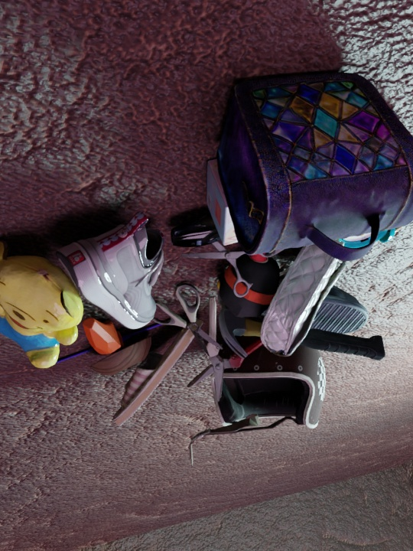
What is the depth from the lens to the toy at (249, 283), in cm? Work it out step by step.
Edge pixels: (247, 254), (247, 317)
Real span parallel to the image plane ≈ 10.2 cm
Apparent span = 317 - 254 = 63 px
Focal length ≈ 700 px
Distance from the camera = focal length · real span / apparent span = 700 · 10.2 / 63 = 113.3 cm
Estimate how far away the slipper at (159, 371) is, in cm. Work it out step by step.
Edge pixels: (191, 330), (117, 425)
Real span parallel to the image plane ≈ 22.3 cm
Apparent span = √((191 - 117)² + (425 - 330)²) = 120 px
Distance from the camera = focal length · real span / apparent span = 700 · 22.3 / 120 = 130.1 cm
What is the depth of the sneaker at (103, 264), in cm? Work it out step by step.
Edge pixels: (103, 233), (144, 326)
Real span parallel to the image plane ≈ 14.3 cm
Apparent span = √((144 - 103)² + (326 - 233)²) = 102 px
Distance from the camera = focal length · real span / apparent span = 700 · 14.3 / 102 = 98.1 cm
